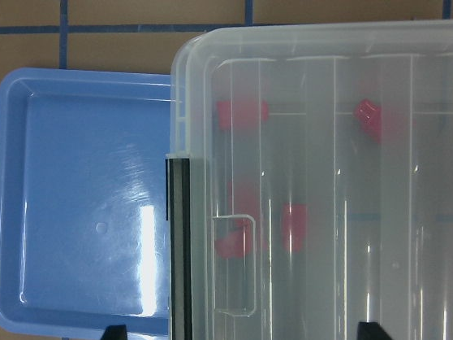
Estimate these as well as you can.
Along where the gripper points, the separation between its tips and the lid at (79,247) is 32.9 centimeters.
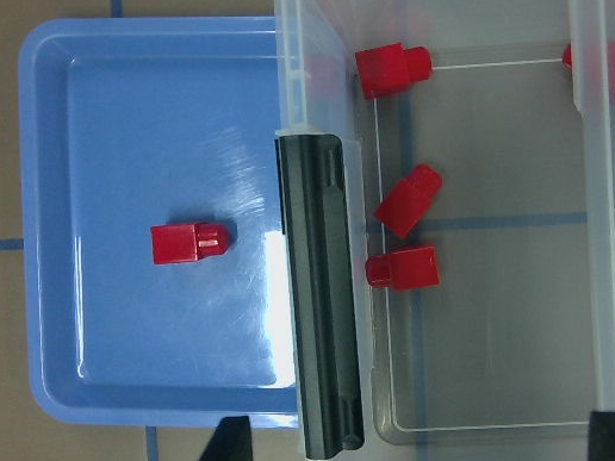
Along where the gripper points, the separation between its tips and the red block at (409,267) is 26.7 centimeters.
